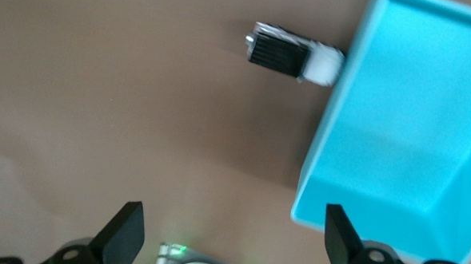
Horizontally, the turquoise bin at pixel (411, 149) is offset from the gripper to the right.
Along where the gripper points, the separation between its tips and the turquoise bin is 29.7 centimeters.
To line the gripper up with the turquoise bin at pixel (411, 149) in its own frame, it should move 24.6 centimeters right and 5.1 centimeters down.
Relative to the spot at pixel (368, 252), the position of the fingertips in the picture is higher.
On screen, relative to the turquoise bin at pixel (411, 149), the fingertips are lower.
